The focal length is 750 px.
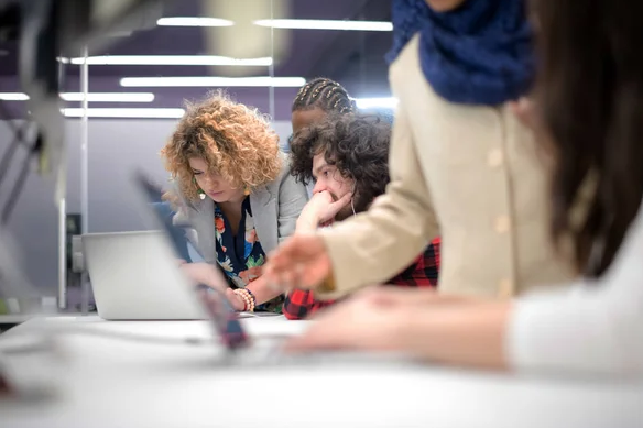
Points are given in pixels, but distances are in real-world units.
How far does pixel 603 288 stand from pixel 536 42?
26cm

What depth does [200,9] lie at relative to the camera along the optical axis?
17.2ft

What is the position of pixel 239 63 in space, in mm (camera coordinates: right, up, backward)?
(-579, 1065, -5306)

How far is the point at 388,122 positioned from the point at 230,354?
1.72m

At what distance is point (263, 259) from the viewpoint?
2401mm

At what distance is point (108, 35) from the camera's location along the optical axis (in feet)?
1.96

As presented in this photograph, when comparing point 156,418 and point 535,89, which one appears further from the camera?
point 535,89

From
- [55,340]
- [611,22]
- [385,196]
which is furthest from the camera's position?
[385,196]

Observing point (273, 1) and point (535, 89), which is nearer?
point (535, 89)

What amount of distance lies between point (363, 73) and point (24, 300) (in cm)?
490

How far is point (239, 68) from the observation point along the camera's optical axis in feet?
17.4

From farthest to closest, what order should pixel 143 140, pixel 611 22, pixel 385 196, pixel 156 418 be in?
pixel 143 140 > pixel 385 196 > pixel 611 22 > pixel 156 418

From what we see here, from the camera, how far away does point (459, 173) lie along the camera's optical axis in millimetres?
966

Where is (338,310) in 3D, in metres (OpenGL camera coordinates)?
(0.01, -0.07, -0.55)

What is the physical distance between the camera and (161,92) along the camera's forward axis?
17.1 feet

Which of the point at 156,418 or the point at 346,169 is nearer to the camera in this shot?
the point at 156,418

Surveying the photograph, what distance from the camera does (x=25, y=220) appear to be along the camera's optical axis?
490cm

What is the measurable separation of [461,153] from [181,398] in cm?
60

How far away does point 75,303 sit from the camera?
2498 mm

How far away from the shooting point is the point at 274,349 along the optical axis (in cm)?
63

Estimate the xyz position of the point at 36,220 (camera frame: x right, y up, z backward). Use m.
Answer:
(-1.88, -0.04, -4.97)

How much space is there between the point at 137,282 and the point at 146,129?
378 centimetres

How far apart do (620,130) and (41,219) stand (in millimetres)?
4902
